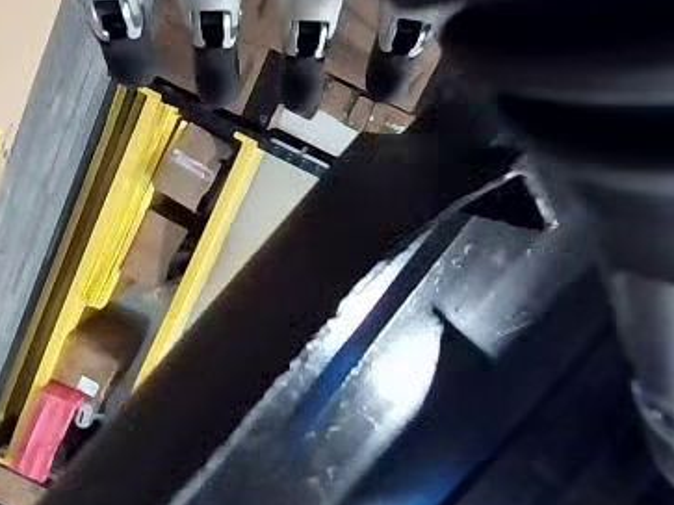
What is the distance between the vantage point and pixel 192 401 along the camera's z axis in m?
0.123

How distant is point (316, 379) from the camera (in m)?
0.162

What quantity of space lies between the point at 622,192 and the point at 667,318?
0.030m

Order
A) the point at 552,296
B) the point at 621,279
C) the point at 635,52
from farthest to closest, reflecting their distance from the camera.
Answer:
the point at 552,296 → the point at 621,279 → the point at 635,52

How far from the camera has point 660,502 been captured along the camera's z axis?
195 millimetres

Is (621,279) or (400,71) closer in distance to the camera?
(621,279)

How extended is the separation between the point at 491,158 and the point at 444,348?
0.253 feet

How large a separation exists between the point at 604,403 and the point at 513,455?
0.033 metres

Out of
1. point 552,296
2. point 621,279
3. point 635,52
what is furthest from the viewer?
point 552,296

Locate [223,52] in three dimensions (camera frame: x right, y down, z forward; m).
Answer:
(-0.037, -0.065, 0.183)

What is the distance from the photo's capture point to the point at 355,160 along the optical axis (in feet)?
0.473

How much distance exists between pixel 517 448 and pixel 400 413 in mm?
43

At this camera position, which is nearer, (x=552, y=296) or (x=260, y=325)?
(x=260, y=325)

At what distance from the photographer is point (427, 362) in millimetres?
187

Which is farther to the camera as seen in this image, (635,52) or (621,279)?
(621,279)

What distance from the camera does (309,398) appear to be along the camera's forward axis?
0.162m

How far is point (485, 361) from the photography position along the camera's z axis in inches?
7.57

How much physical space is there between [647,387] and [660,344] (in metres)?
0.020

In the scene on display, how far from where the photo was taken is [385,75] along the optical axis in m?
0.193

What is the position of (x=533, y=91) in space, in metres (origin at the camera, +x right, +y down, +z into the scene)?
(0.027, -0.022, 0.082)

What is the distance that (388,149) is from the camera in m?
0.142

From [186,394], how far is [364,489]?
0.307 feet

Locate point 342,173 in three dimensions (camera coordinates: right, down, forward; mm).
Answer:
(1, -20, 143)
